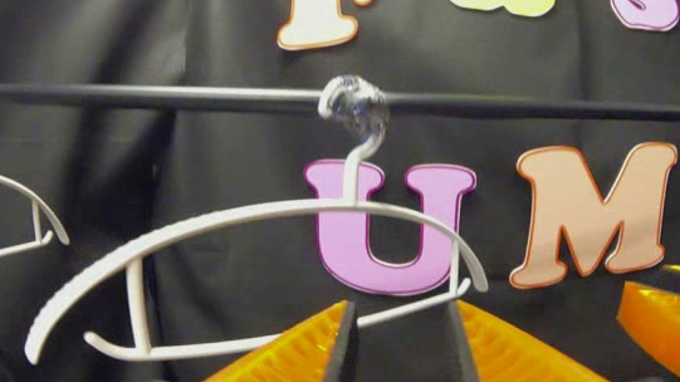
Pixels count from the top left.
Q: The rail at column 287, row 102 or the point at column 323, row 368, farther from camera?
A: rail at column 287, row 102
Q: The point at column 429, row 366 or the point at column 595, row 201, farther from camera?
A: point at column 429, row 366
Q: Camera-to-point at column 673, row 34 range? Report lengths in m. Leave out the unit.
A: 0.583
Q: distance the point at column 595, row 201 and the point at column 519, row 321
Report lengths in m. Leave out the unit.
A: 0.273
